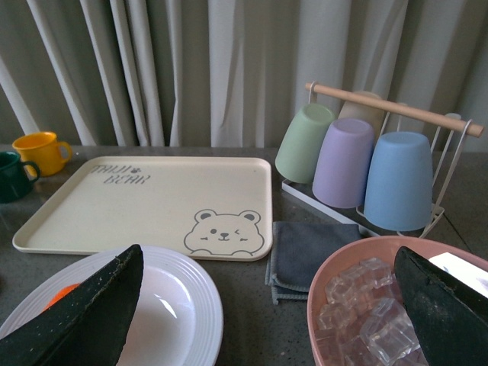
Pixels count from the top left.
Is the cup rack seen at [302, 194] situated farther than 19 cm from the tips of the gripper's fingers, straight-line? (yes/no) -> Yes.
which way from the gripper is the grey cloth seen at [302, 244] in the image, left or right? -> right
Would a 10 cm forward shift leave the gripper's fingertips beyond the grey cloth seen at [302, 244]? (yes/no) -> No.
